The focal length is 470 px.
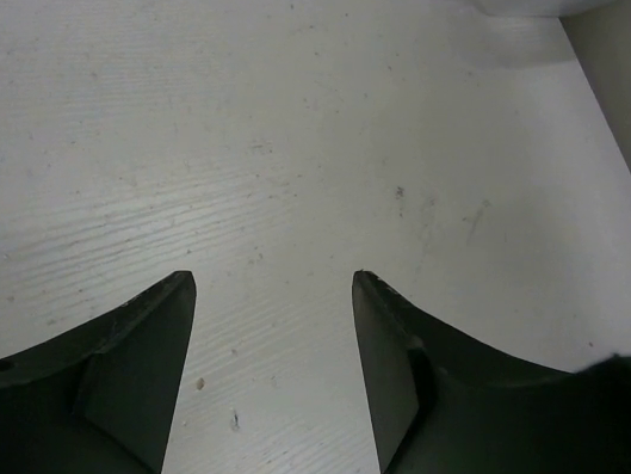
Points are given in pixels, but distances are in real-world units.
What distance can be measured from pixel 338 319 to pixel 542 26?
460mm

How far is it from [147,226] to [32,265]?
58mm

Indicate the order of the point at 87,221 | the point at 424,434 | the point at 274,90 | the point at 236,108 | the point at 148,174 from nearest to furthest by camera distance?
the point at 424,434 < the point at 87,221 < the point at 148,174 < the point at 236,108 < the point at 274,90

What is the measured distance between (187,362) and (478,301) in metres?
0.234

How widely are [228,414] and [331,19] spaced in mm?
293

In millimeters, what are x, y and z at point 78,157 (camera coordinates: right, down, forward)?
(-123, -41, 232)

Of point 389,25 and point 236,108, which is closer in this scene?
point 236,108

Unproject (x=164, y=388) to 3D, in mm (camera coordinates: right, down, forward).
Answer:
(-39, 39, 117)

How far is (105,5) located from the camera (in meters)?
0.260

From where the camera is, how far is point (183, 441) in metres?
0.227

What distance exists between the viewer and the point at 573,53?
1.877 feet

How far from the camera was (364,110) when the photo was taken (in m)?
0.353

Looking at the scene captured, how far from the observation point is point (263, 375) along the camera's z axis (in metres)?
0.258

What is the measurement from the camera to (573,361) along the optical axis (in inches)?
16.42

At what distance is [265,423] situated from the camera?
0.252 metres

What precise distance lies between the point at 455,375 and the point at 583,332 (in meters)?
0.435

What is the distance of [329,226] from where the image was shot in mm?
309

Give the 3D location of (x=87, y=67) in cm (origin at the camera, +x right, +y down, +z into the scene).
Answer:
(-12.6, -9.3, 24.6)

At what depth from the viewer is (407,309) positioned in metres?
0.108

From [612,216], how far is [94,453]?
0.573 metres

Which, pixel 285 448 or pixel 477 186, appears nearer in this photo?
pixel 285 448

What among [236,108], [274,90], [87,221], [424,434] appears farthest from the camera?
[274,90]
